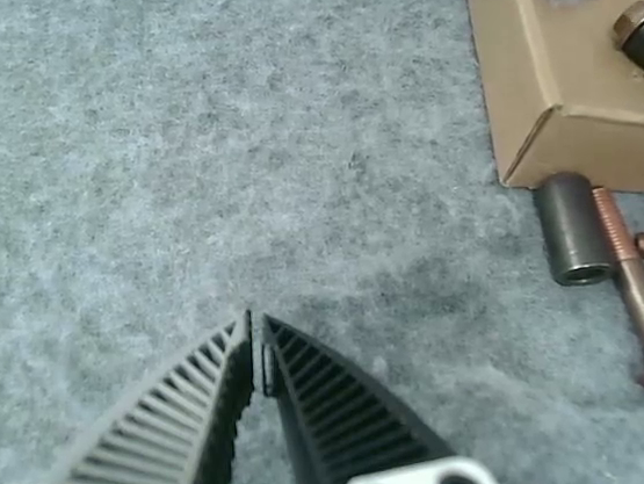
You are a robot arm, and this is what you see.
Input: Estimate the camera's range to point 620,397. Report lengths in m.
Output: 0.158 m.
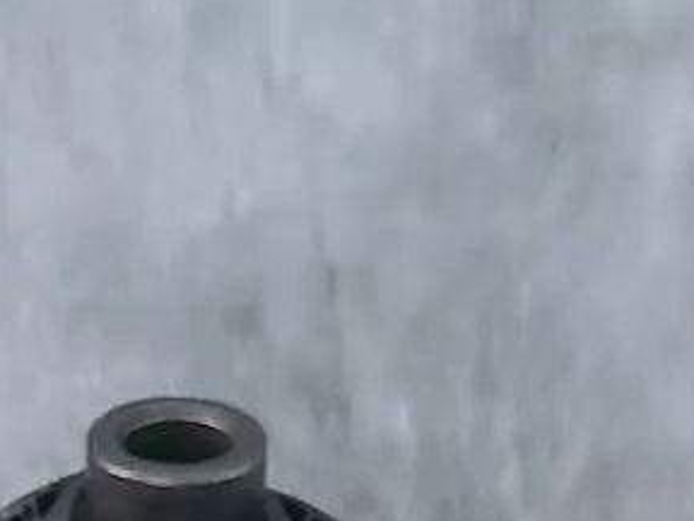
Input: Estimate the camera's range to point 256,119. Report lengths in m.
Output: 0.175 m.
